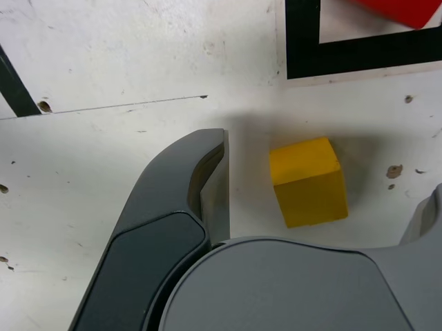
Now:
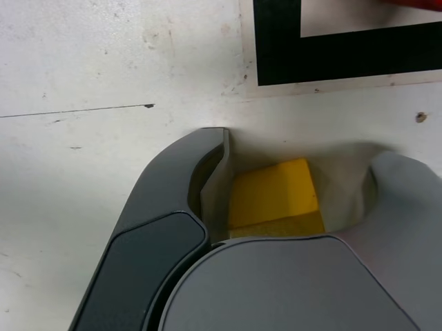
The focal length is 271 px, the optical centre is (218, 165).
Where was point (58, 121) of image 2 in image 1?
[131, 110]
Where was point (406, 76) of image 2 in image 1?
[396, 68]
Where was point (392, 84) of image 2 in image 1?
[385, 75]
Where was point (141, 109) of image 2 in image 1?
[197, 99]
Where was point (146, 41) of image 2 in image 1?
[205, 49]
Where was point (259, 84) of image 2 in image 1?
[288, 78]
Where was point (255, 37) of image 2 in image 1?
[286, 44]
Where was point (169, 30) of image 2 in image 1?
[223, 41]
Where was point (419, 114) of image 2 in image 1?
[407, 96]
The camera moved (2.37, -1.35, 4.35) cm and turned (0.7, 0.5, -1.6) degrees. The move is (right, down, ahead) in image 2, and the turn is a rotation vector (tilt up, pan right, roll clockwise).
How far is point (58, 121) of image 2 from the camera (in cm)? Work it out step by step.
Same point in image 1: (131, 110)
Lens distortion: small
With the camera's turn undone = (131, 110) rotated by (-0.7, -0.5, 1.6) degrees = (130, 111)
Parallax in x = 130 - 58 = 72 px
Pixels from centre = 130 - 218 = -88 px
Depth = (focal length × move right - pixels from centre × move ahead) / parallax = (271 × 2.37 - (-88) × 4.35) / 72 = (642.27 - (-382.8)) / 72 = 1025.07 / 72 = 14.2 cm
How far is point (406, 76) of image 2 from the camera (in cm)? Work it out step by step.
Same point in image 1: (396, 68)
Lens distortion: small
With the camera's turn undone = (396, 68) rotated by (-0.7, -0.5, 1.6) degrees = (394, 77)
Parallax in x = 394 - 406 = -12 px
Pixels from centre = 394 - 218 = 176 px
Depth = (focal length × move right - pixels from centre × move ahead) / parallax = (271 × 2.37 - 176 × 4.35) / (-12) = (642.27 - 765.6) / (-12) = -123.33 / (-12) = 10.3 cm
